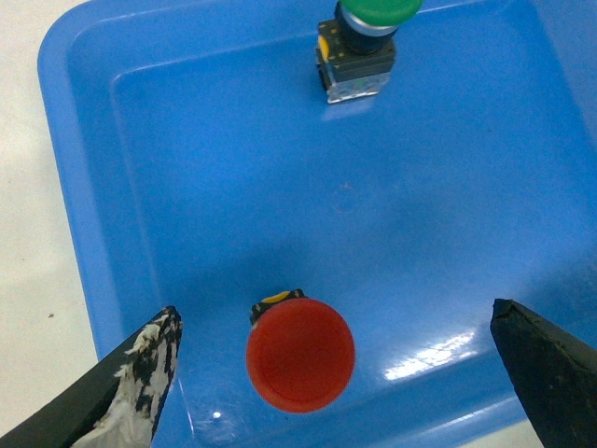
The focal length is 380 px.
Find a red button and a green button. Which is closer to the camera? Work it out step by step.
Red button: at (300, 353), depth ≈ 12.9 cm
Green button: at (366, 38), depth ≈ 17.1 cm
Depths: 12.9 < 17.1
Closer to the camera: red button
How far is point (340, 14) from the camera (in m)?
0.168
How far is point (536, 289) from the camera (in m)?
0.224
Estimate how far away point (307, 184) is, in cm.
21.8
